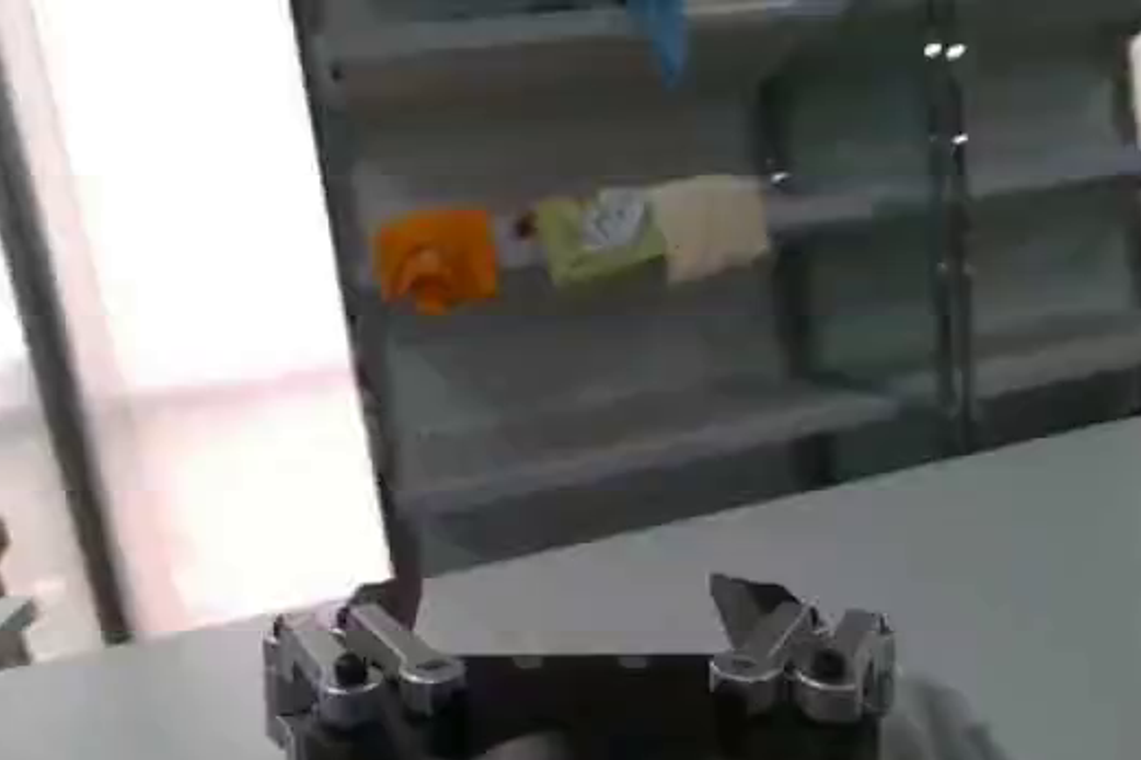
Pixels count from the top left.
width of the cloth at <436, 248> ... 18.6 centimetres.
